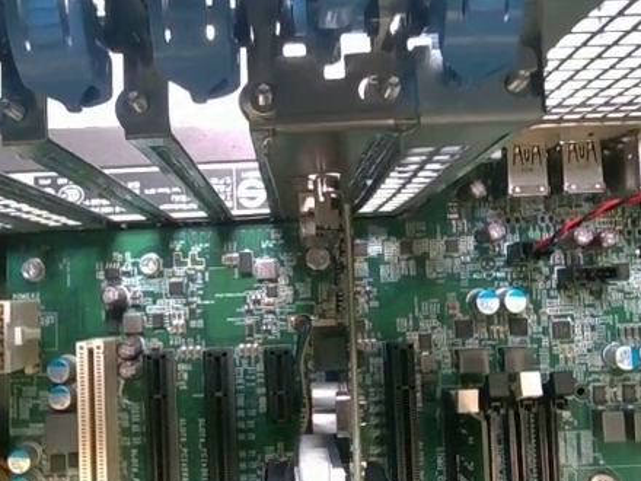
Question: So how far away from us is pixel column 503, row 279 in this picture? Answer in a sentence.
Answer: The distance from the camera to pixel column 503, row 279 comes out to 20.4 centimeters.

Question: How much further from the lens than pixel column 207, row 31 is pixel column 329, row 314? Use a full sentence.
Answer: Pixel column 329, row 314 sits deeper in the scene than pixel column 207, row 31, by 12.0 centimeters.

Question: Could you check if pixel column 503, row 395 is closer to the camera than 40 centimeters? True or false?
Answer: true

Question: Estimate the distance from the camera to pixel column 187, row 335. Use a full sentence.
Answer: Looking through the camera, pixel column 187, row 335 is about 19.7 centimeters away.

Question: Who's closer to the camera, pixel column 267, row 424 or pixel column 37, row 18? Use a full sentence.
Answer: In the comparison between pixel column 267, row 424 and pixel column 37, row 18, the closer to the camera is pixel column 37, row 18.

